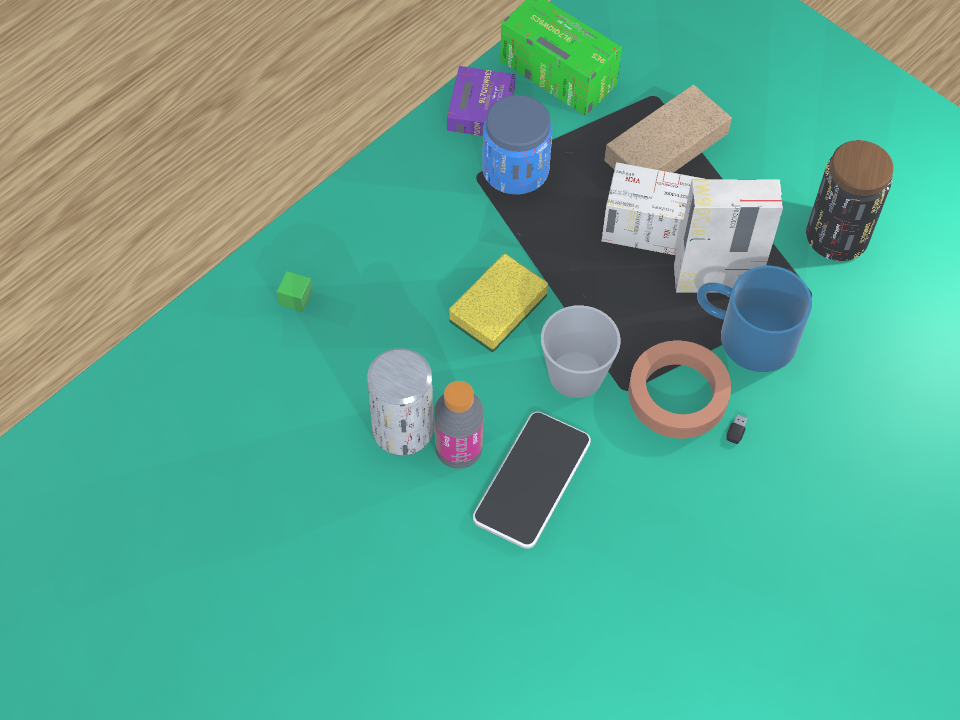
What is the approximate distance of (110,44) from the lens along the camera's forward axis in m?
3.110

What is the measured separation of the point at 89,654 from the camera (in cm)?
164.4

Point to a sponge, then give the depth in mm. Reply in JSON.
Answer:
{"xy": [498, 302], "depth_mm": 1827}

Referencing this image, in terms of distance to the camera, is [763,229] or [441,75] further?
[441,75]

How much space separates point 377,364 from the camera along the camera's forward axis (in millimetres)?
1676

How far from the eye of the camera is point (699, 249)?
179.2 centimetres

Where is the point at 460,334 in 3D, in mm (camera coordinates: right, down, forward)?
(-22, -29, 1838)

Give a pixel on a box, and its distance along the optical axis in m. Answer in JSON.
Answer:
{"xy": [560, 54], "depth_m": 1.952}

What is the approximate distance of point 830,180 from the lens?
179.7cm

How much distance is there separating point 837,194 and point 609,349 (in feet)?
0.996

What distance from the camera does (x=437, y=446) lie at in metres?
1.738

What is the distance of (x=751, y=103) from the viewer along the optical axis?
2.009m

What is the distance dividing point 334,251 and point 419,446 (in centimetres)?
28.0

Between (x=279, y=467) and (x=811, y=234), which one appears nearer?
(x=279, y=467)

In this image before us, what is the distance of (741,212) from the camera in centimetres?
173.2

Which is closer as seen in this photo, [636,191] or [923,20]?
[636,191]

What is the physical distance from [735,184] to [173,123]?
60.93 inches

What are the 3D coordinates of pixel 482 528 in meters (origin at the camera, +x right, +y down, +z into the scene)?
(0.003, 0.177, 1.718)

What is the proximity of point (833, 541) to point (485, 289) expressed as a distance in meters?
0.469
